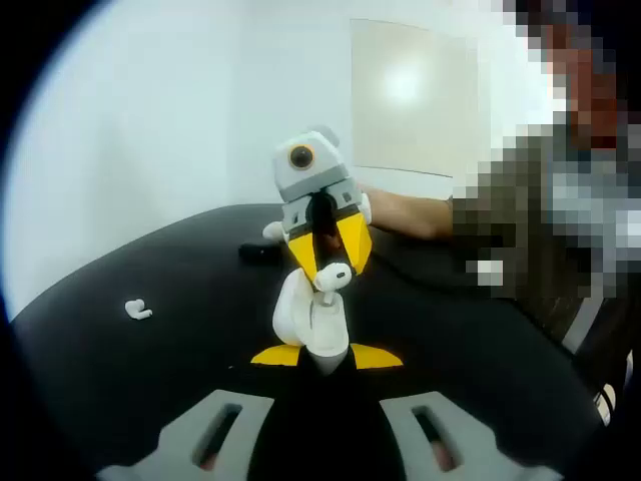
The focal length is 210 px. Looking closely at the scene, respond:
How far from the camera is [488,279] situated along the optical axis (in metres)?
0.202

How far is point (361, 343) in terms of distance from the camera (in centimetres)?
12.9

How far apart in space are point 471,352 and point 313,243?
0.142m

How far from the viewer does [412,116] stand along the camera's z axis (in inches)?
24.72

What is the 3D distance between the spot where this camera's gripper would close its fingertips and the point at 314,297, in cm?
2.1

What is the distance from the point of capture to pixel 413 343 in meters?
0.125

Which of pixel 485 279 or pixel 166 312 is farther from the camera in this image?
pixel 485 279

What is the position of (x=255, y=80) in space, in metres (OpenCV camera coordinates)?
(-0.294, -0.679, 0.629)

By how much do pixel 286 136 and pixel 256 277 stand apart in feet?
2.215

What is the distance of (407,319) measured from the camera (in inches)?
5.95

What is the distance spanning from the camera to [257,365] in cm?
7.9

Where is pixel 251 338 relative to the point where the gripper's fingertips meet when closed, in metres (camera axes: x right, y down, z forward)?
(-0.050, 0.012, 0.006)

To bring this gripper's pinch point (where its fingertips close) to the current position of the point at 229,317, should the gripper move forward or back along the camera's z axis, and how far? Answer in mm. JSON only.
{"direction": "forward", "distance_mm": 25}

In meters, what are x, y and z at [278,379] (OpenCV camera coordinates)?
(-0.020, 0.053, 0.071)

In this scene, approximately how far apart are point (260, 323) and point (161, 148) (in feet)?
1.929

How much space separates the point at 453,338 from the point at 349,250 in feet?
0.331

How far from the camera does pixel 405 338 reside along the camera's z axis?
13.1 cm

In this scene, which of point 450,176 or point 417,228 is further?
point 450,176

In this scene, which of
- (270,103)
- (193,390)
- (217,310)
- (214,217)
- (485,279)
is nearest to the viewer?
(193,390)

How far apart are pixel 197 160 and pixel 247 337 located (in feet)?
2.243

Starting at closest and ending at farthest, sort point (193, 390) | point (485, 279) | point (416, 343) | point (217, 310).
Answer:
point (193, 390)
point (416, 343)
point (217, 310)
point (485, 279)

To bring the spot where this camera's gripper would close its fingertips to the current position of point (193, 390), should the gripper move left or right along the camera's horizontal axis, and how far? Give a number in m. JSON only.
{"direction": "left", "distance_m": 0.072}

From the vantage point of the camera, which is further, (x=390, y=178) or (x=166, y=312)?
(x=390, y=178)

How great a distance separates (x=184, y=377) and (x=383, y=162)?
0.789 metres

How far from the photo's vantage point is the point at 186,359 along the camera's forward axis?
10.0cm

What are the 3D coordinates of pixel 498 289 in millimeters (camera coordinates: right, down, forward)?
(192, 47, 179)

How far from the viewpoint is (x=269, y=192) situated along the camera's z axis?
0.800 meters
